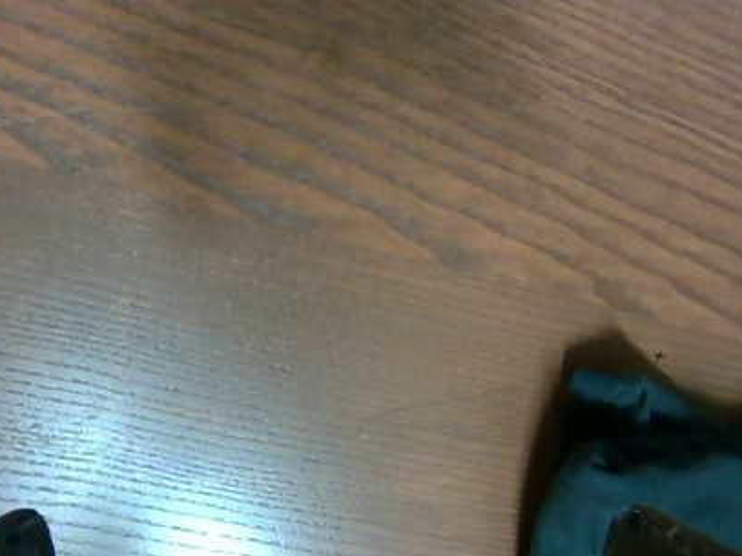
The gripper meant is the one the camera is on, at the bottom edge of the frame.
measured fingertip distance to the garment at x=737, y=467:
0.256 m
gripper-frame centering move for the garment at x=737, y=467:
0.186 m to the right, then 0.102 m down
